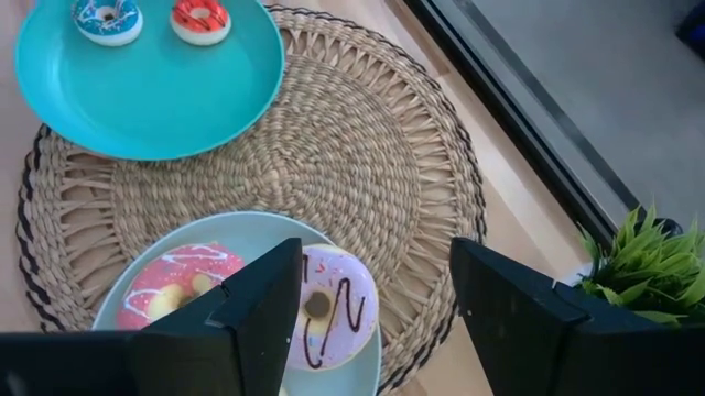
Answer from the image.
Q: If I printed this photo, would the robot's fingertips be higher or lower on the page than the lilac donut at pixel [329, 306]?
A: Higher.
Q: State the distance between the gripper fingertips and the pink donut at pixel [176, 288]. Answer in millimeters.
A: 174 mm.
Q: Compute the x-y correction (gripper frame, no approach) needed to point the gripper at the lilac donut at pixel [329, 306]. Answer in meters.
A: 0.024 m to the left, 0.093 m down.
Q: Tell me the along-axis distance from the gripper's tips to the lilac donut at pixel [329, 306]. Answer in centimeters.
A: 9.7 cm.
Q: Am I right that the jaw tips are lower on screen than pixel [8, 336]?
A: No.
